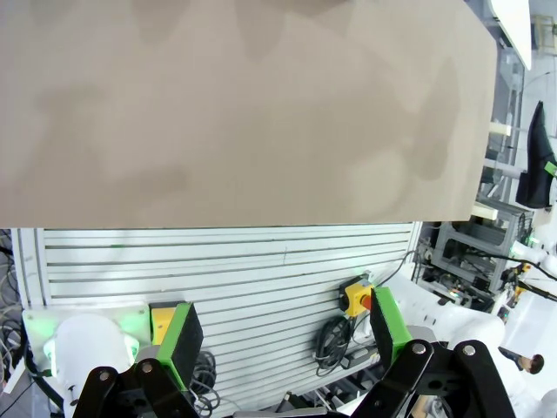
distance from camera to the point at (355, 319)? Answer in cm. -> I'd estimate 85.9 centimetres.
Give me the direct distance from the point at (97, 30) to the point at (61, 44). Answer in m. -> Close to 0.042 metres.
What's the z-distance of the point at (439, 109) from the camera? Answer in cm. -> Around 62.1 centimetres.
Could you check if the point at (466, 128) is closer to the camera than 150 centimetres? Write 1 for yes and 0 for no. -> 1
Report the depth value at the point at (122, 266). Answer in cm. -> Depth: 48.9 centimetres.
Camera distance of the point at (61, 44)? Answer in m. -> The depth is 0.241 metres.
